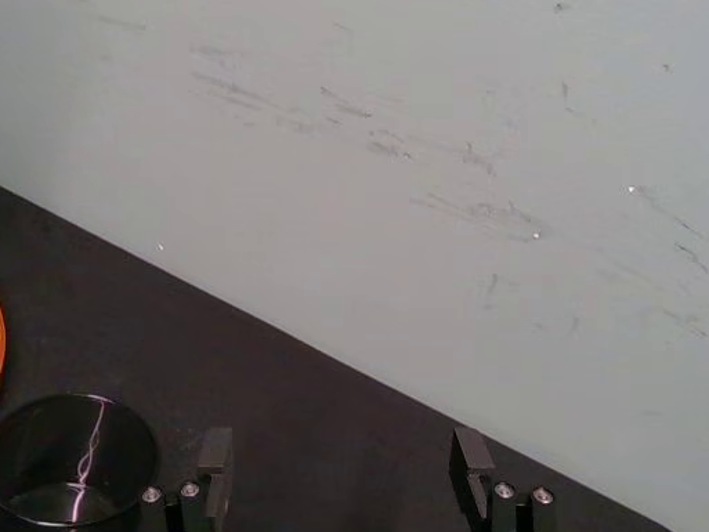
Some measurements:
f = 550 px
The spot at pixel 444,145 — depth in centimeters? Estimated at 37.0cm.
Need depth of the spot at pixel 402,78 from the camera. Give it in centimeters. Around 36.1cm.
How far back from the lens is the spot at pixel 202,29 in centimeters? Around 38.4cm.
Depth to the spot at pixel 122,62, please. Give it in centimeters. It's about 40.7cm away.
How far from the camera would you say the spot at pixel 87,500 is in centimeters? Maybe 24.8cm.
